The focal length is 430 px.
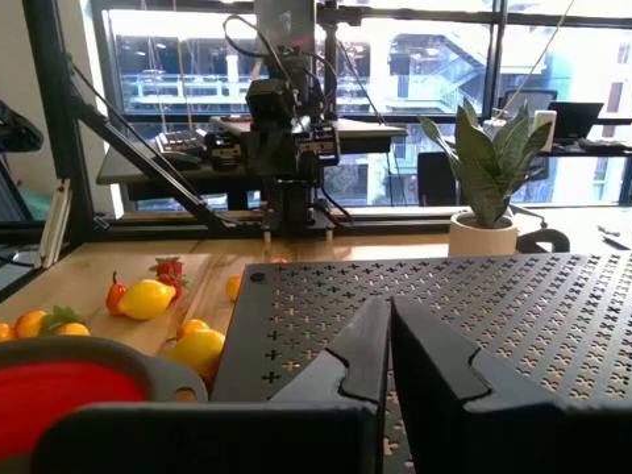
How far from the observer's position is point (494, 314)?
0.668 feet

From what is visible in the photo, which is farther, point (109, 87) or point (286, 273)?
point (109, 87)

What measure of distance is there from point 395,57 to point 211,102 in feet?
5.179

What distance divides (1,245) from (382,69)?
3.342m

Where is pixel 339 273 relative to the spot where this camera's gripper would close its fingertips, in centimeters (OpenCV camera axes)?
(-0.6, 0.4, 15.3)

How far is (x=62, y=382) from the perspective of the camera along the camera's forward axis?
0.295m

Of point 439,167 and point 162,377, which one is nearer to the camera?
point 162,377

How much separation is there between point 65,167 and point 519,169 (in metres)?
0.681

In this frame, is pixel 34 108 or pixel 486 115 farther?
pixel 486 115

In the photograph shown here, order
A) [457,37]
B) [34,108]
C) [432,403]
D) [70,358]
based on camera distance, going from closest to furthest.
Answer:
[432,403] < [70,358] < [34,108] < [457,37]

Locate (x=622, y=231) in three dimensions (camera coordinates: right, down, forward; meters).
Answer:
(2.435, -0.047, 3.155)

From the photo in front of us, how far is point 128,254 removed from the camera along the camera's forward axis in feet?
2.248

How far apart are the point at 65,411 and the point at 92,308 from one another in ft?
0.807

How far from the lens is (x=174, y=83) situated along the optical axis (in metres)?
3.457

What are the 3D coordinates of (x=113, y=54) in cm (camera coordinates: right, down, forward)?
(-155.0, -140.8, 339.3)

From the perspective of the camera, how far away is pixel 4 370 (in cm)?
29.6

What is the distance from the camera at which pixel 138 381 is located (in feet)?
0.882

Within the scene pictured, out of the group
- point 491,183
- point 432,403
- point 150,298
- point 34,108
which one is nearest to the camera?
point 432,403

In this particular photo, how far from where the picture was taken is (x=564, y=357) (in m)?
0.167

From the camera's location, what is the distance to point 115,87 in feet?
11.298

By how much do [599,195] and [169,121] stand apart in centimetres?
389.8

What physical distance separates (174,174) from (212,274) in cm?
34.2

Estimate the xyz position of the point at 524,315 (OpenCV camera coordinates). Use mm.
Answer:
(102, 38, 199)

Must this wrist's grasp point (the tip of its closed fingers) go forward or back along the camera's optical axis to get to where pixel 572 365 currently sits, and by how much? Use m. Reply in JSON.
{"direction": "forward", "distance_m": 0.053}

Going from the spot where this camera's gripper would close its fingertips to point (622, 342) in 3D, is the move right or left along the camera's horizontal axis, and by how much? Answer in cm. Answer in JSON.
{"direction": "right", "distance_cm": 11.3}

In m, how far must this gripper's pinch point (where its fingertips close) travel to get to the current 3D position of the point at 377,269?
0.159

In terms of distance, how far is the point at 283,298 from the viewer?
22.9 cm
